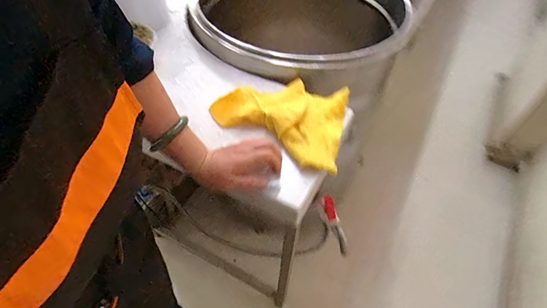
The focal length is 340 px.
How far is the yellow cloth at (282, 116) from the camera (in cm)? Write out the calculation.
Endpoints: (208, 108), (342, 134)
Actual size ≈ 24.8 cm
Apparent size = sqrt((342 - 208)^2 + (134 - 108)^2) = 136 px
Depth = focal length * actual size / apparent size = 340 * 24.8 / 136 = 62.0 cm
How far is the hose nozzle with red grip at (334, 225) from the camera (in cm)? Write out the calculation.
Endpoints: (323, 195), (342, 256)
Actual size ≈ 19.1 cm
Apparent size = sqrt((342 - 323)^2 + (256 - 195)^2) = 64 px
Depth = focal length * actual size / apparent size = 340 * 19.1 / 64 = 101.5 cm
